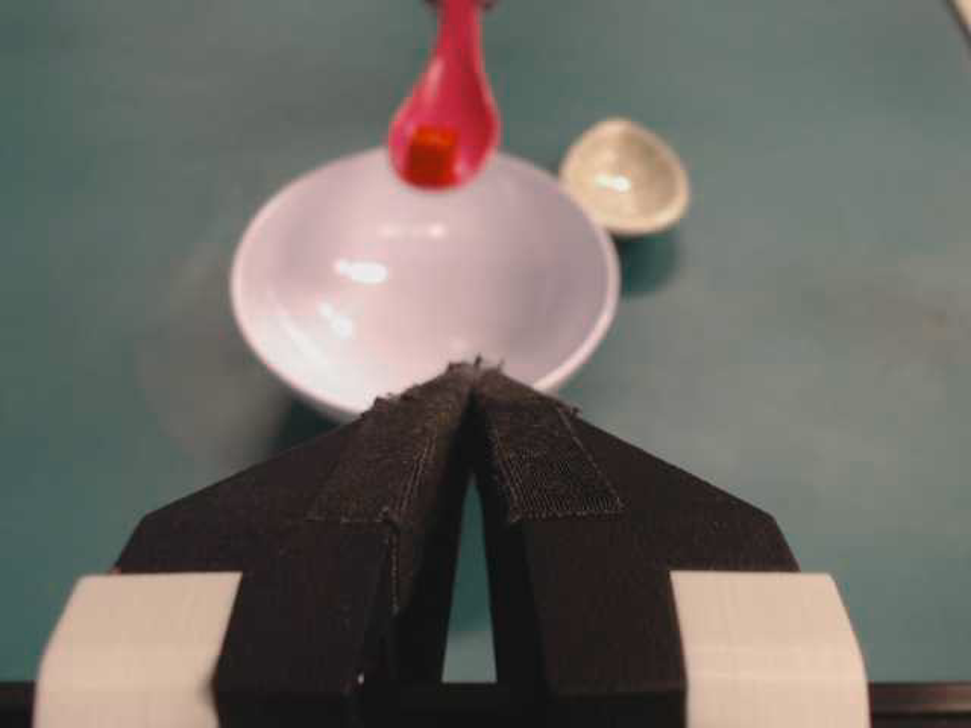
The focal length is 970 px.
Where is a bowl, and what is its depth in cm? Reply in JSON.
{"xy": [326, 342], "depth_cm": 38.3}
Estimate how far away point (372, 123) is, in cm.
48.4
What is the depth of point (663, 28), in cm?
55.0
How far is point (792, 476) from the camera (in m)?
0.358
